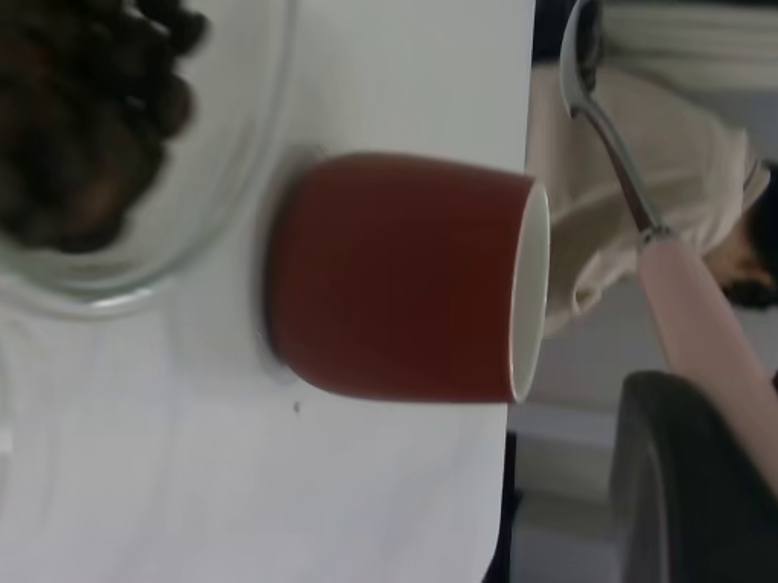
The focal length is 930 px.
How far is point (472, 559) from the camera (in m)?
0.737
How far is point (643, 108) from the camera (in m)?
1.139
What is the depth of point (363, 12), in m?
0.398
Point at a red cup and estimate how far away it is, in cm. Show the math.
Location: (408, 264)
Edge pixels: (395, 399), (418, 158)
Apparent span = sqrt((418 - 395)^2 + (399 - 158)^2) = 242 px
Actual span ≈ 8.4 cm
Depth = focal length * actual span / apparent span = 930 * 8.4 / 242 = 32.3 cm
